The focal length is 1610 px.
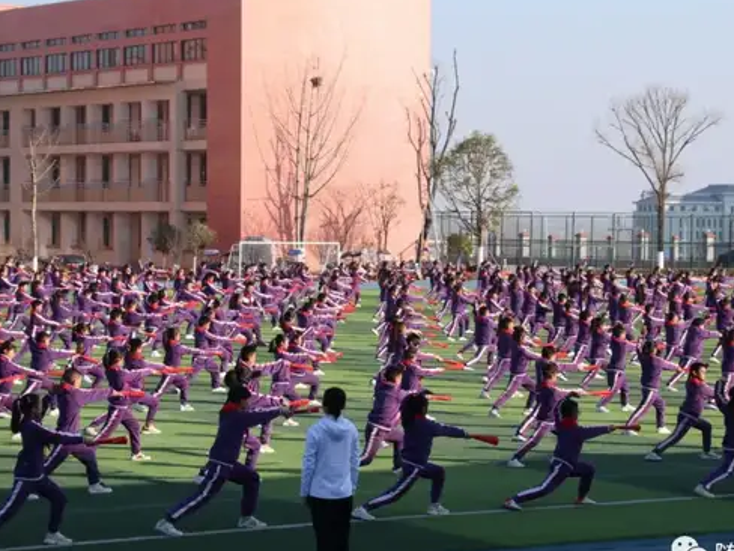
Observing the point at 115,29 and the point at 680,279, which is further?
the point at 115,29

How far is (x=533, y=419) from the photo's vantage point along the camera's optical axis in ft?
63.0

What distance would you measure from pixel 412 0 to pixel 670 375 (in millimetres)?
42011

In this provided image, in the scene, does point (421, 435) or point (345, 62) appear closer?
point (421, 435)

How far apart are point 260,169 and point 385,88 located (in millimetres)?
7286

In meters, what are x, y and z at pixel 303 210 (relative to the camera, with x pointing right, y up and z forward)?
(-2.56, 2.62, 64.53)

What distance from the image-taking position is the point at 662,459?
1853 centimetres

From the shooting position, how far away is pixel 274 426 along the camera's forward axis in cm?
2098

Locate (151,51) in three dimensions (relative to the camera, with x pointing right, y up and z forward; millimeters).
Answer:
(-8748, 9057, 65506)

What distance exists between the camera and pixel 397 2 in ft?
220

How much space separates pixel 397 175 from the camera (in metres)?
68.8

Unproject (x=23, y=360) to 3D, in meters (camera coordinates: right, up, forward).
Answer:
(-6.23, -1.54, 29.34)

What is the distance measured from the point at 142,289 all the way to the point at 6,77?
3594 centimetres

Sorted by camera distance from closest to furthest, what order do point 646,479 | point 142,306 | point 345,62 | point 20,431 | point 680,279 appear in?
point 20,431 → point 646,479 → point 142,306 → point 680,279 → point 345,62

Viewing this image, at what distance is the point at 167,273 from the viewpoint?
5093 cm

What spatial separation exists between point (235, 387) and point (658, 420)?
891 cm

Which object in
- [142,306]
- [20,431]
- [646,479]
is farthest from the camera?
[142,306]

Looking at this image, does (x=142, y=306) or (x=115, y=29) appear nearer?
(x=142, y=306)

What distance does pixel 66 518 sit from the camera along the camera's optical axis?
14.5 meters

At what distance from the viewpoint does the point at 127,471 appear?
57.0 feet

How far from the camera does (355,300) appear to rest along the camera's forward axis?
41.9 meters

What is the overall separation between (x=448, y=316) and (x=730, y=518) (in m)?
27.1

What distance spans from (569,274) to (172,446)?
74.7ft
